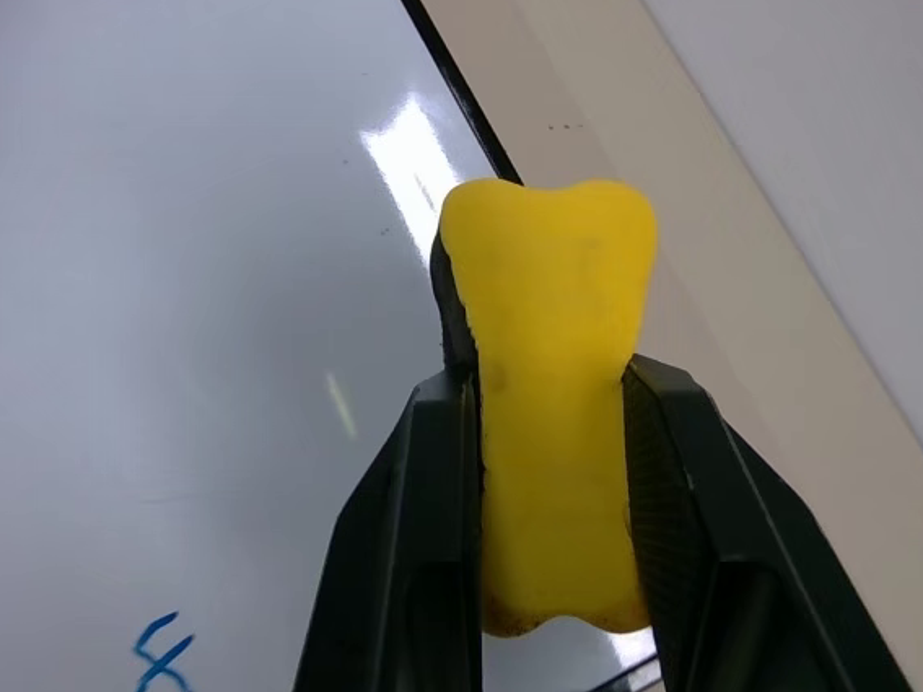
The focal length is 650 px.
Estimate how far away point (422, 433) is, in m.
0.07
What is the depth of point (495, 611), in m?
0.08
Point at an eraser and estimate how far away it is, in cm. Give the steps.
Position in the image: (555, 411)
Endpoints: (548, 189), (548, 619)
Span in pixels = 619 - 189 = 430 px
Physical span ≈ 6.2 cm
Depth = focal length * physical span / span in pixels = 650 * 6.2 / 430 = 9.4 cm
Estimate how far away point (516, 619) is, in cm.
8.4
